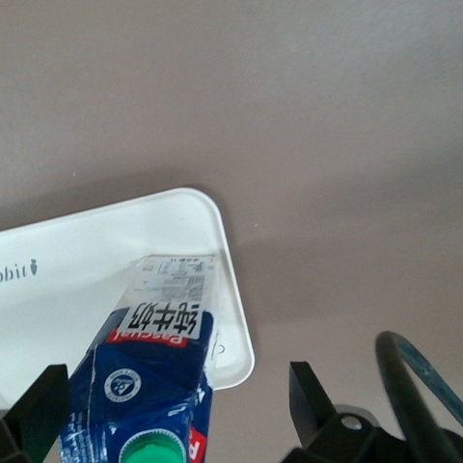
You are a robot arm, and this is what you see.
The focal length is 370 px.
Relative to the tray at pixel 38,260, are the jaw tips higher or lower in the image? lower
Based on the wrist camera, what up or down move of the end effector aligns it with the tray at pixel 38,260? up by 1.0 centimeters
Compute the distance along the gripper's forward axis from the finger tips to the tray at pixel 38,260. 20.1 centimeters
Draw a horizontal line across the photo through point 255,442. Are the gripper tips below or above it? above
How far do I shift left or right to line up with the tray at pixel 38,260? left by 14.8 centimeters
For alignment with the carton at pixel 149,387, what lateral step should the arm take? left by 1.1 centimeters
